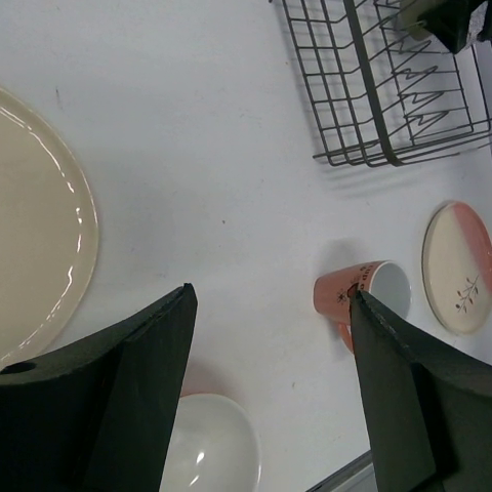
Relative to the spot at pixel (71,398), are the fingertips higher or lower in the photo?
Higher.

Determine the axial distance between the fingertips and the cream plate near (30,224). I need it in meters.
About 0.101 meters.

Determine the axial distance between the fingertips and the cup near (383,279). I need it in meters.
About 0.153 meters.

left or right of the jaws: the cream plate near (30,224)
Left.

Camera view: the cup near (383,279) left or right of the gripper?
Right.

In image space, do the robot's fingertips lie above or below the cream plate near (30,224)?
Below.

